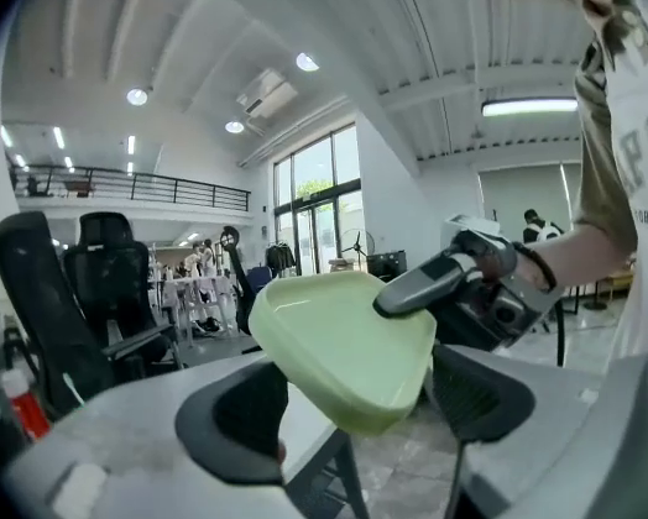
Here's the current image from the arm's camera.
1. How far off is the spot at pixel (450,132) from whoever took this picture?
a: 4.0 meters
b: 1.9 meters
b
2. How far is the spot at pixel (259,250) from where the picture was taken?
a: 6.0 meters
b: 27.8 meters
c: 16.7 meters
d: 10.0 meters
a
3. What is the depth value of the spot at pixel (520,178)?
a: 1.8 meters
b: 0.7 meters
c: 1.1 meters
a
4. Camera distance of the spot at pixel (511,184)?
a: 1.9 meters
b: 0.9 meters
a
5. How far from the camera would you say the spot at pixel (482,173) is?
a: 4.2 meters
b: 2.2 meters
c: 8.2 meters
b
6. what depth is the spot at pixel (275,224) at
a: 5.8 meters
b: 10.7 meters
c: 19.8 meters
a
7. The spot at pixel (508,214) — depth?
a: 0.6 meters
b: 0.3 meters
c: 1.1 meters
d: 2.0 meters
d
